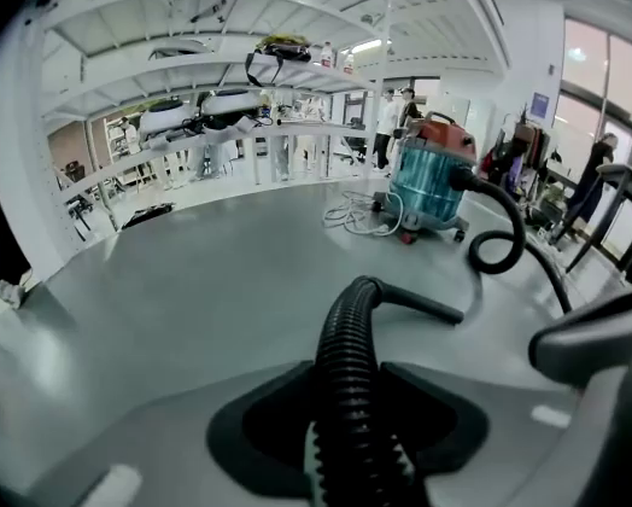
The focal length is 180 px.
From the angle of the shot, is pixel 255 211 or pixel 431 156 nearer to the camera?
pixel 431 156

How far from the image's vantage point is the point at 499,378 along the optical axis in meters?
0.20

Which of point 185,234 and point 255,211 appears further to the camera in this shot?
point 255,211

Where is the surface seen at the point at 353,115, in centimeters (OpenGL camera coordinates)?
(111.0, 464.9, -527.8)

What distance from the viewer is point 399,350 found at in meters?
0.29

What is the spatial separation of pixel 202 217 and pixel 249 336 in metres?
0.66

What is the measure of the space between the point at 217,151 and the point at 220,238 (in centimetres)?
300.5

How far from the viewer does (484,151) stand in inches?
90.96

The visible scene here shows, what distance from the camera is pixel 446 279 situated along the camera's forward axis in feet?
1.47

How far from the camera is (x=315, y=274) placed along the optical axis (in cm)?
46.9

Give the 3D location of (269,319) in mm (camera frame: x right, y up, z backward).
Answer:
(-98, -133, -359)

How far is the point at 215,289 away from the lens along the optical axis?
42.5 centimetres

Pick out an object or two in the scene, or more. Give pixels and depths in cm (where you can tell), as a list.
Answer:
- teal canister vacuum cleaner (427,193): 55.9 cm
- black ribbed vacuum hose (347,327)

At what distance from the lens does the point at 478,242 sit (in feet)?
1.72

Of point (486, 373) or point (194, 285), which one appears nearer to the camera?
point (486, 373)

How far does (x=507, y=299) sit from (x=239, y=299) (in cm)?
75.2

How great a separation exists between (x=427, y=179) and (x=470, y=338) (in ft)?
1.71

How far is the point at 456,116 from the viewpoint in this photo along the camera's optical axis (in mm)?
2463
